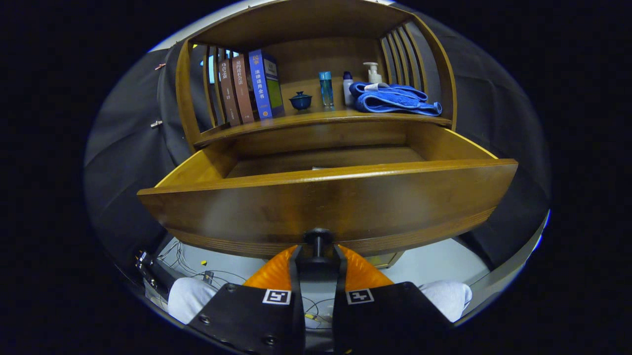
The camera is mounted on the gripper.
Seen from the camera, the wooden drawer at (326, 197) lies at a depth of 0.122 metres.
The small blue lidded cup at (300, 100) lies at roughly 0.415 metres from the camera.
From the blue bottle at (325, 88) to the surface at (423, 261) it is 0.713 metres.
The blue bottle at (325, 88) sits 0.413 metres from the camera.
